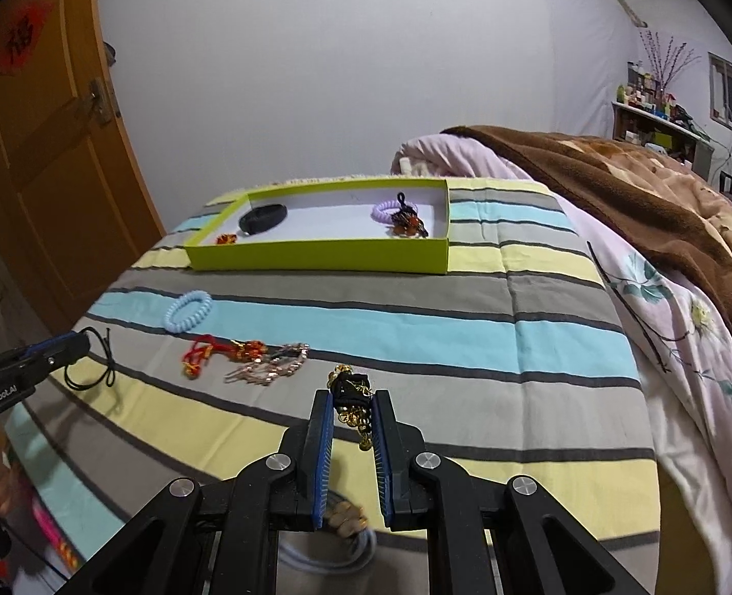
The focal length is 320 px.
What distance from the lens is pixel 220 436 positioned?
0.538ft

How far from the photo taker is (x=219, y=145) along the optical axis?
3.684ft

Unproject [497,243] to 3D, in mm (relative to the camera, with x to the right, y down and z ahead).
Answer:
(128, -54, 287)

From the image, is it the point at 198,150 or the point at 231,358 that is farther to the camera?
the point at 198,150

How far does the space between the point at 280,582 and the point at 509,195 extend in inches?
17.51

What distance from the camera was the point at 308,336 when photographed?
22.3 centimetres

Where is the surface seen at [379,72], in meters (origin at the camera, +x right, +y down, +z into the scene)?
(0.071, -0.958, 1.094)

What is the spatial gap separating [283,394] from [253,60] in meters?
1.327

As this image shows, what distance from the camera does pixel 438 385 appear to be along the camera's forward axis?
177 millimetres

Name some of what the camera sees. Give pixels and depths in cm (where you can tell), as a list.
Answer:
- black-and-gold charm [349, 395]: 11.4 cm
- brown blanket [656, 201]

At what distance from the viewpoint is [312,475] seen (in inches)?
2.62

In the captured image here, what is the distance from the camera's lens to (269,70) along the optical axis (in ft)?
3.238

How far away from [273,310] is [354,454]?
0.142 meters

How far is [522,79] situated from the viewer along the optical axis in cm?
119.7

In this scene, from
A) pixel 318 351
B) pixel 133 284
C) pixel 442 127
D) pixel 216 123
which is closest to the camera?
pixel 318 351

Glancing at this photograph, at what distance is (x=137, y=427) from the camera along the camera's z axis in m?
0.169

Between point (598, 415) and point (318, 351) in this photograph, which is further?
point (318, 351)

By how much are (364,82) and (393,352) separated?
4.306 ft
